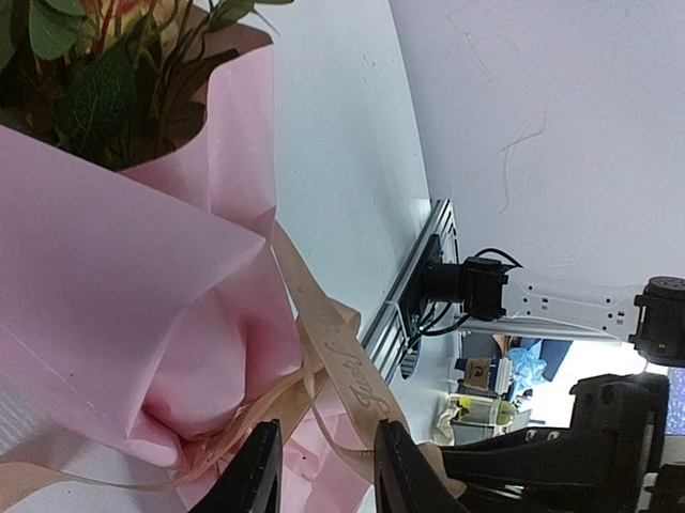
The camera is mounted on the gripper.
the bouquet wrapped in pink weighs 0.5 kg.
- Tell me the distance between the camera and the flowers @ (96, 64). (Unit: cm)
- 9.2 cm
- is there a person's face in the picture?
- no, there isn't
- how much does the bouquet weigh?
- 0.5 kg
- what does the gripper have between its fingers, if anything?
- it's got the end of a tan ribbon with writing on it.
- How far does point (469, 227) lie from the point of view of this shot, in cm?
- 68.9 cm
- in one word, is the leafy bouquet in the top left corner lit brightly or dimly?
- dimly
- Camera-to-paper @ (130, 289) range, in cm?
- 8.5 cm
